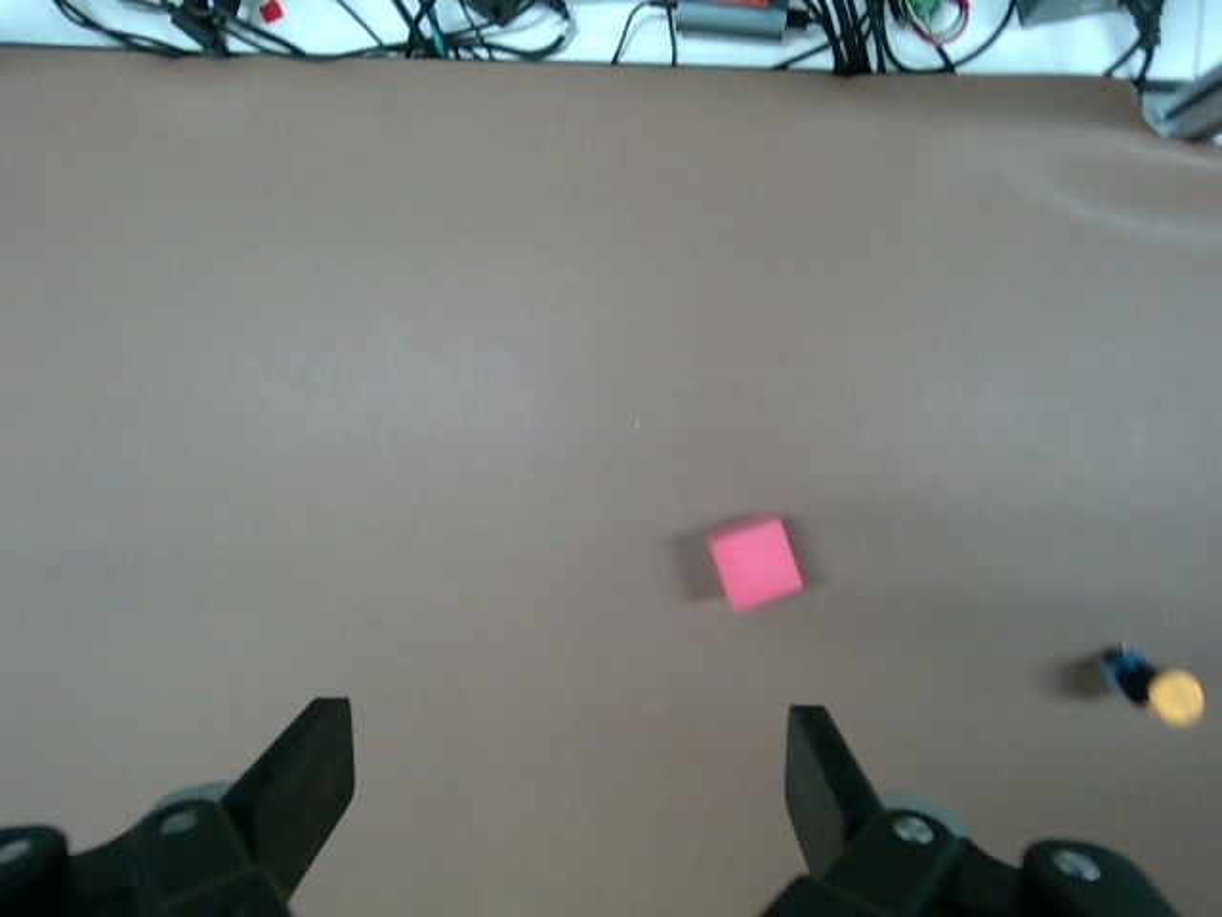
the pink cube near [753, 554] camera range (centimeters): 59.7
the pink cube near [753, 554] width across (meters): 0.060
